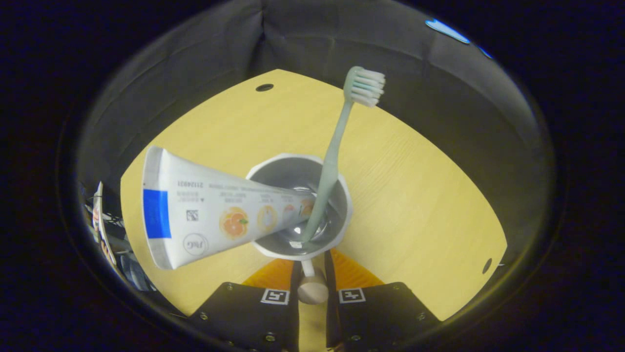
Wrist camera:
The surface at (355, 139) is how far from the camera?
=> 0.290 m.
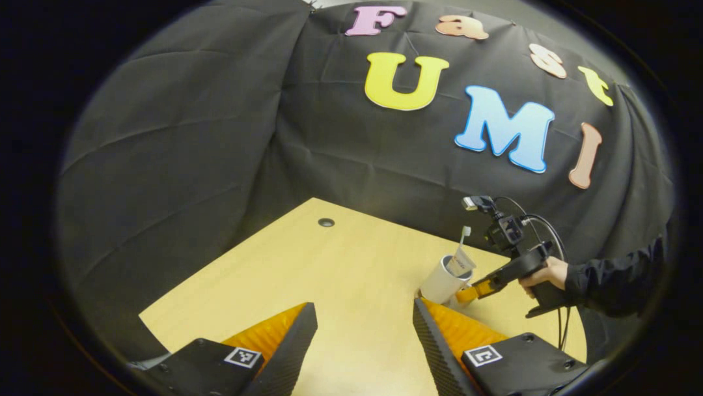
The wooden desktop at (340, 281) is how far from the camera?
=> 0.481 m.
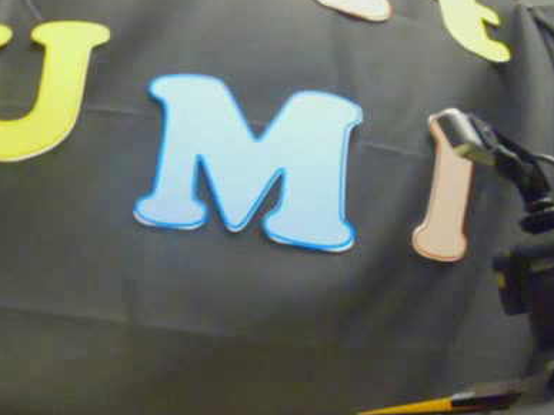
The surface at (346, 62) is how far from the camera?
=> 0.891 m.
